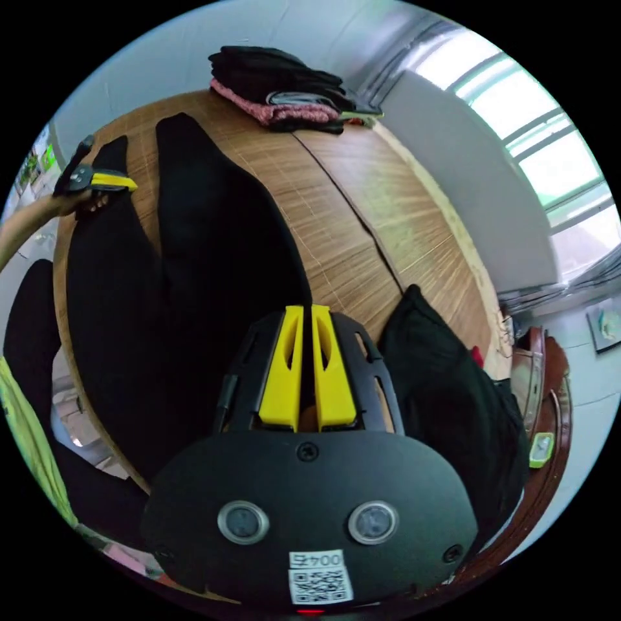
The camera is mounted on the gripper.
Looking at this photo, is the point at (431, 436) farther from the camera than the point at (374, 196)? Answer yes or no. no
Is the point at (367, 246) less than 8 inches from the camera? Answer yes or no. no
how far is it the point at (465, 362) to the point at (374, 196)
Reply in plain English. That's roughly 20.1 inches.
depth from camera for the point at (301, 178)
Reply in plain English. Depth: 14.2 inches.
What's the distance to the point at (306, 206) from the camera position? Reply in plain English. The point at (306, 206) sits about 13.8 inches away.
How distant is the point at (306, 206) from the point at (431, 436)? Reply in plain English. About 20.3 inches.
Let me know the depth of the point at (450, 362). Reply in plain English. Close to 12.9 inches.
